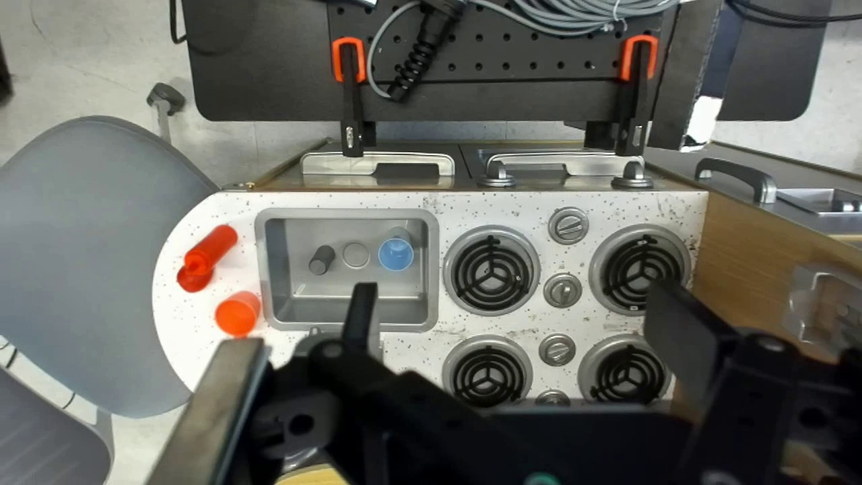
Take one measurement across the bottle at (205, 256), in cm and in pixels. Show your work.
Physical size ≈ 9.9 cm
Opposite edges: (183, 289), (227, 225)
Apparent size = √((227 - 183)² + (289 - 225)²) = 78 px
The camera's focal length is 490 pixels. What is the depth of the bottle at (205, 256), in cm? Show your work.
Depth = focal length · physical size / apparent size = 490 · 9.9 / 78 = 62.2 cm
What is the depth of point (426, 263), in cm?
69.0
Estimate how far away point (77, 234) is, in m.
0.79
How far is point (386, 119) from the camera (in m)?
0.47
